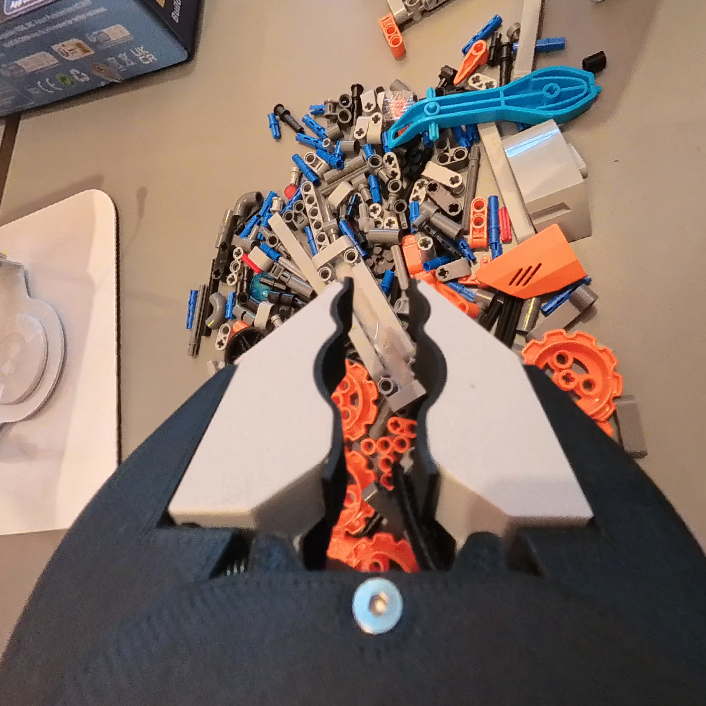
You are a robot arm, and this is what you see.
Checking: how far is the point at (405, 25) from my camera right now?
21.4 cm or so.
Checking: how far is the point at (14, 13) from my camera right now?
25.6 cm or so.
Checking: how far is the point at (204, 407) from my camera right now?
8.6 cm or so.
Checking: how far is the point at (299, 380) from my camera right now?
9.1 cm or so.
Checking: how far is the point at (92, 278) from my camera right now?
28.4 cm or so.
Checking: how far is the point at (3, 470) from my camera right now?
29.5 cm or so.
